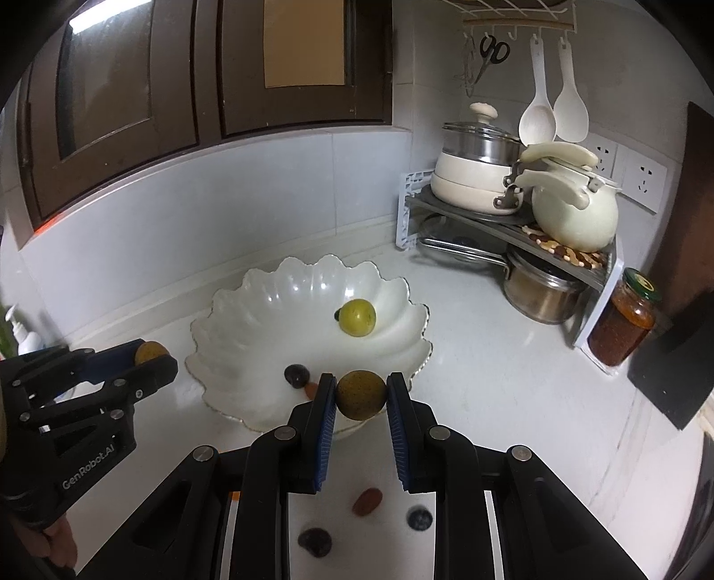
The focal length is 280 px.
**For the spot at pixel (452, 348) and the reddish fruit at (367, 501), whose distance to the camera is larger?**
the spot at pixel (452, 348)

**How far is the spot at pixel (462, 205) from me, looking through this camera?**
about 16.0 inches

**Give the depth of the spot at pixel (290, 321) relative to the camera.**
about 15.1 inches

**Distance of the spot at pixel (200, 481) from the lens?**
about 2.1 inches

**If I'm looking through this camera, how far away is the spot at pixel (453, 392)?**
about 11.9 inches

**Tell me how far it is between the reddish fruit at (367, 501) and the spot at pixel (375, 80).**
about 26.8 inches

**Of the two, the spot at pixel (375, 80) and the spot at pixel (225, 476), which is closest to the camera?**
the spot at pixel (225, 476)

